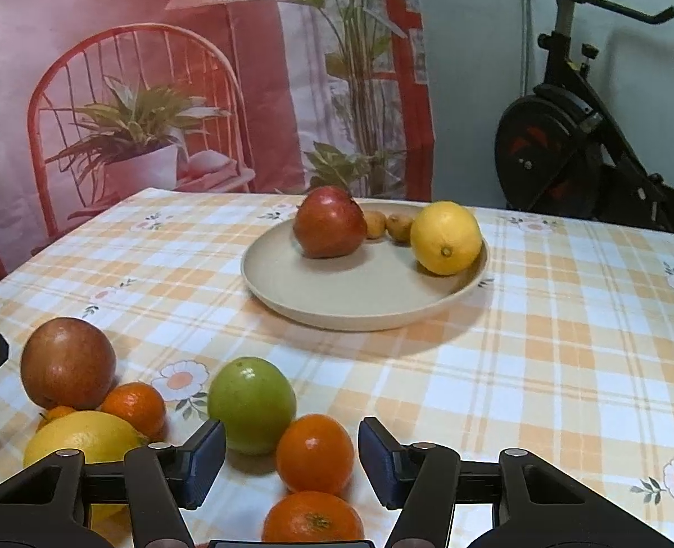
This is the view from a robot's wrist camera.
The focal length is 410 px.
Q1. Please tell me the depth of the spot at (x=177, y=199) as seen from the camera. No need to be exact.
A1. 61 cm.

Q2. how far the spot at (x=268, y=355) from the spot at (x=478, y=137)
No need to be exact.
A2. 146 cm.

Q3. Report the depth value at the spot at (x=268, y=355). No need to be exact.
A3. 27 cm.

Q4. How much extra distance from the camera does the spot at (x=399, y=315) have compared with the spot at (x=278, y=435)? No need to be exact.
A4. 7 cm.

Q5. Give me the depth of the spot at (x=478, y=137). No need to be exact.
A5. 147 cm.

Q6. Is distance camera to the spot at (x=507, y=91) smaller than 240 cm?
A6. Yep.

